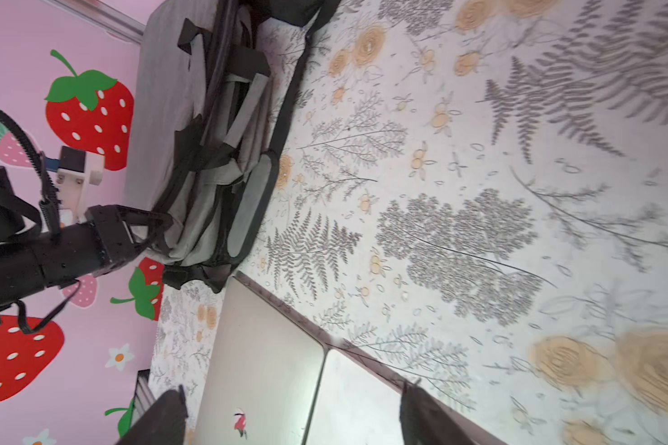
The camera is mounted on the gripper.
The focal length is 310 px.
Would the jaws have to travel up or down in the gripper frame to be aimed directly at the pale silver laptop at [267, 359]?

down

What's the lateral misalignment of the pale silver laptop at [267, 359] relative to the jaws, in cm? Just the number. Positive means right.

-3.1

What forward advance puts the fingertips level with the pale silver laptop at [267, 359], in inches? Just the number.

8.3

